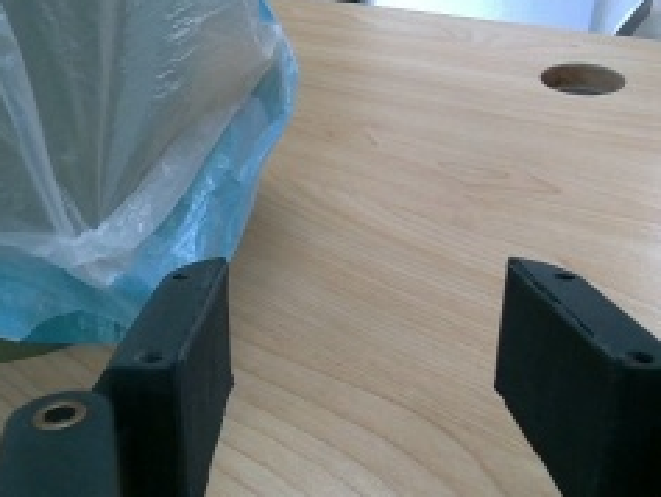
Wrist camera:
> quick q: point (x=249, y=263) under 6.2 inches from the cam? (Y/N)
N
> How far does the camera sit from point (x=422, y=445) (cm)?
18.4 centimeters
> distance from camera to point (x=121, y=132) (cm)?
14.3 centimeters
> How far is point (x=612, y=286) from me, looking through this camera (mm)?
234 millimeters
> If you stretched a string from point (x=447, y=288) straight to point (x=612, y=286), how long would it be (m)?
0.062 meters
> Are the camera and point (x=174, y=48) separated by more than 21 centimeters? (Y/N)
N
